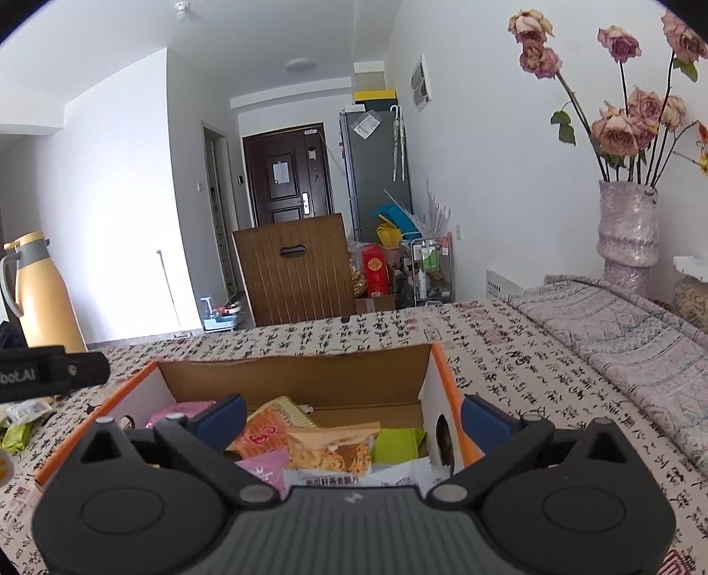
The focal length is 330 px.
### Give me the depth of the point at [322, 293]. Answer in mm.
Somewhere near 1136 mm.

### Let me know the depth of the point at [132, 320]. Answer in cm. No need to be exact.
I'd say 255 cm.

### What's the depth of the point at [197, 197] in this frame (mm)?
Approximately 2684 mm.

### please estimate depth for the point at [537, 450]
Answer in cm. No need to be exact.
I'd say 7 cm.

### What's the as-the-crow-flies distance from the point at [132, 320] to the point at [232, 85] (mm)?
2957 mm

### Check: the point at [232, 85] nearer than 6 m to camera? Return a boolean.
true

